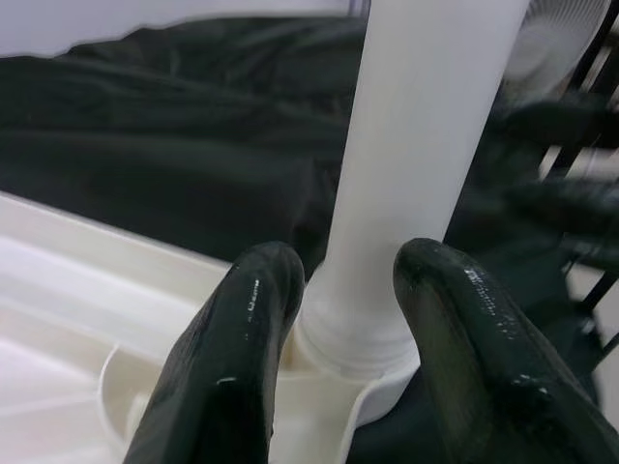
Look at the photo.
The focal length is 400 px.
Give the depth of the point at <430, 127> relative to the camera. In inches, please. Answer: 3.9
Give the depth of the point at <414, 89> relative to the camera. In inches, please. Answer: 3.8
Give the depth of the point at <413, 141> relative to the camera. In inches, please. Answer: 4.0
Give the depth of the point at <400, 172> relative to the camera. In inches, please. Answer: 4.2
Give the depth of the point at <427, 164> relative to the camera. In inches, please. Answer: 4.1
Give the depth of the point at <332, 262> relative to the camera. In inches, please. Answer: 5.2
